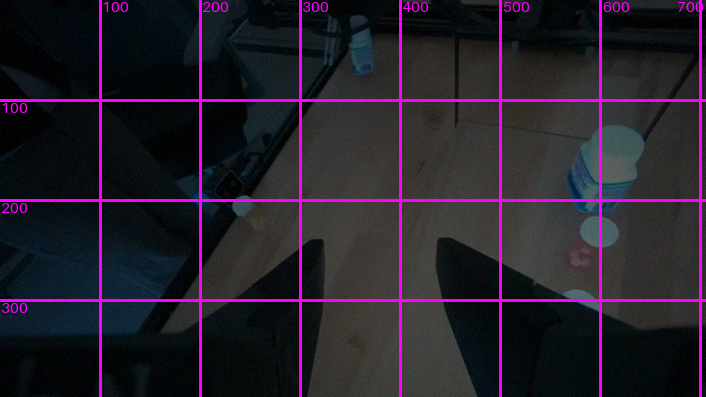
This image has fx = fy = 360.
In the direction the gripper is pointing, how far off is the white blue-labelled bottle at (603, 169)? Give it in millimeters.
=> 208
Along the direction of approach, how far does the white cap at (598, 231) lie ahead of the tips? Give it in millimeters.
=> 171
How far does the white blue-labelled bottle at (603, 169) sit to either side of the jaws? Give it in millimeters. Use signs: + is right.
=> +215
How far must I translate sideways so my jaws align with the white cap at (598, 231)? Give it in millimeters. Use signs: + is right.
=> +196
